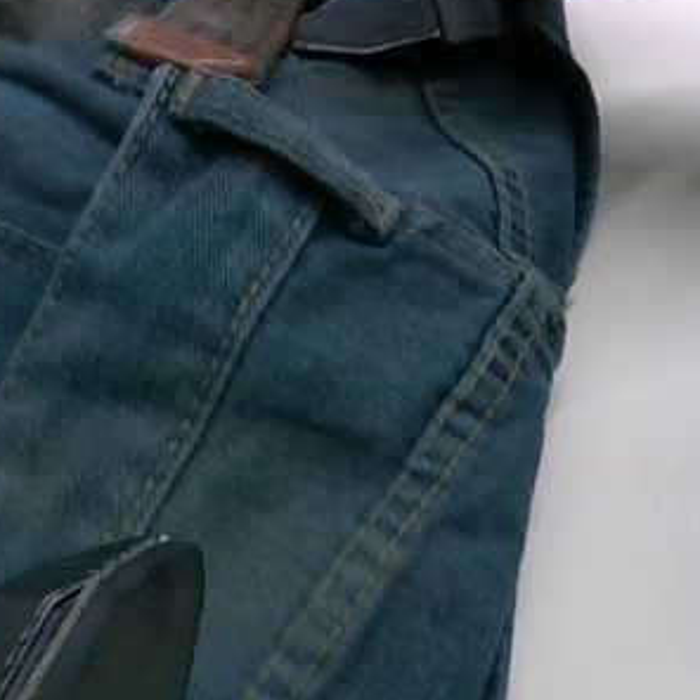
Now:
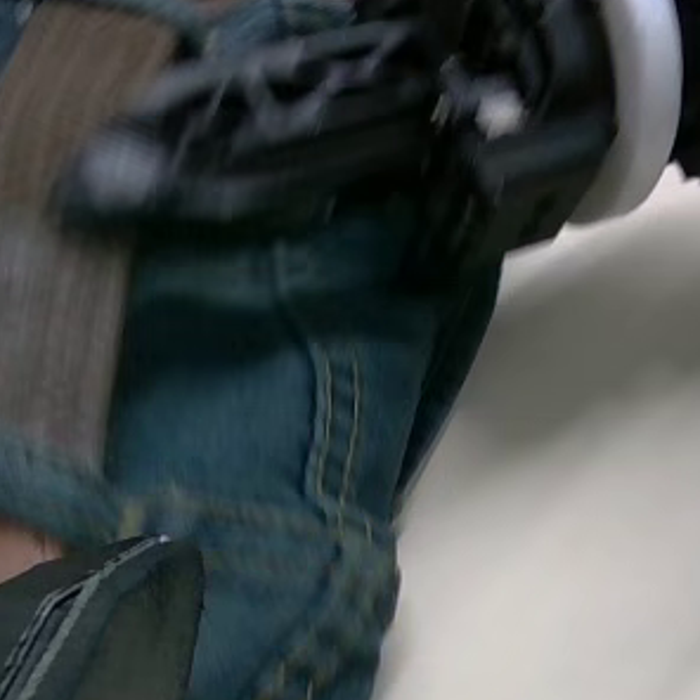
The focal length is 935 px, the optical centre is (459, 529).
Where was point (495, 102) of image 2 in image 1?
moved
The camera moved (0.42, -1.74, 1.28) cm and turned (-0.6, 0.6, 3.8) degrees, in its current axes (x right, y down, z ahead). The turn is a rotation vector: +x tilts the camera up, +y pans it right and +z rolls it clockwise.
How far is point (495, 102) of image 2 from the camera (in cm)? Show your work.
In image 1: it moved, so can't triangulate
Estimated depth ≈ 17.4 cm
